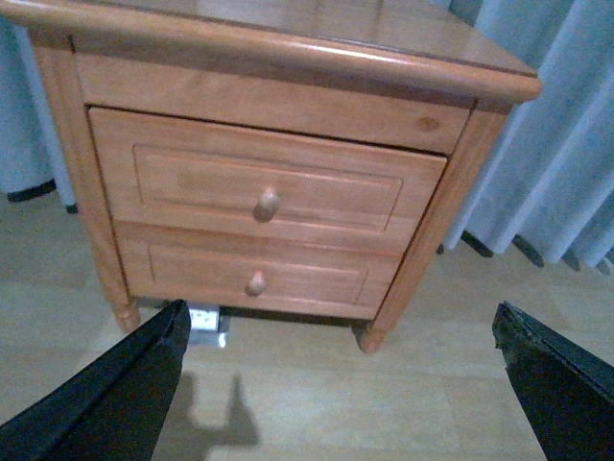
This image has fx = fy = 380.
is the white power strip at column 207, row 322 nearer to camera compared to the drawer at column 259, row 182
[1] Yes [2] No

2

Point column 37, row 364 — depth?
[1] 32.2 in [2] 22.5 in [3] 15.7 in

2

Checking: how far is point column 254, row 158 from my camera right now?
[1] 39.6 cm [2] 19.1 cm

1

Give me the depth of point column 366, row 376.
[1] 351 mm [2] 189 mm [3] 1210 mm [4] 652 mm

4

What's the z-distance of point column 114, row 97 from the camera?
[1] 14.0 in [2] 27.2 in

1

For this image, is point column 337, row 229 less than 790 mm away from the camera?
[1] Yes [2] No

1

